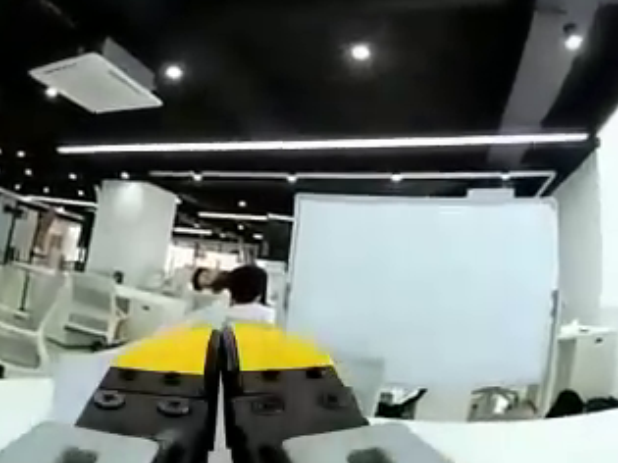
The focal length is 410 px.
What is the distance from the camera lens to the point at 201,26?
9.415ft

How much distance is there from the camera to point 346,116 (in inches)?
165.33

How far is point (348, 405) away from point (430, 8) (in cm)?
307.8

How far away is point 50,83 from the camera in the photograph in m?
2.957

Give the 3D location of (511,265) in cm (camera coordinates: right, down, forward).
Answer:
(65.8, 14.0, 123.2)

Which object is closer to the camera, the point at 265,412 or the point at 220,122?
the point at 265,412

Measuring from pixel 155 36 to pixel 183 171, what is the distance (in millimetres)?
1950

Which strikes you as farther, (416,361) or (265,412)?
(416,361)

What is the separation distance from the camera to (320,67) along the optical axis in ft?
11.105

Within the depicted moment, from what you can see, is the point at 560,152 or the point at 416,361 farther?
the point at 560,152

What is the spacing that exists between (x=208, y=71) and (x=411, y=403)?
3172 mm

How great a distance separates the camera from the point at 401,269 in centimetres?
127.6

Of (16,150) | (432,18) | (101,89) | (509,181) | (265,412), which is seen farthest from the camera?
(509,181)

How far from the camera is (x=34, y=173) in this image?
4.344 meters

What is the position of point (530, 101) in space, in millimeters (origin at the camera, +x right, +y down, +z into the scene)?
(2181, -1084, 3418)

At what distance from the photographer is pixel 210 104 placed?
4.093m

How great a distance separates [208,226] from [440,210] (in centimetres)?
369.1

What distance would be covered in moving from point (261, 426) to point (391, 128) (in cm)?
450.6

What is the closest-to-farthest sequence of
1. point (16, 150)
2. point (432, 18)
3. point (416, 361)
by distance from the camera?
point (416, 361), point (432, 18), point (16, 150)

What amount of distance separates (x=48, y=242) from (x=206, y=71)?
2.852 m

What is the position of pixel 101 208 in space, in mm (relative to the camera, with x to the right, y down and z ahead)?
(-2372, -195, 4332)

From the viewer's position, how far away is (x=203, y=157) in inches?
184.58

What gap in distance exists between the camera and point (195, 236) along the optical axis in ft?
15.150
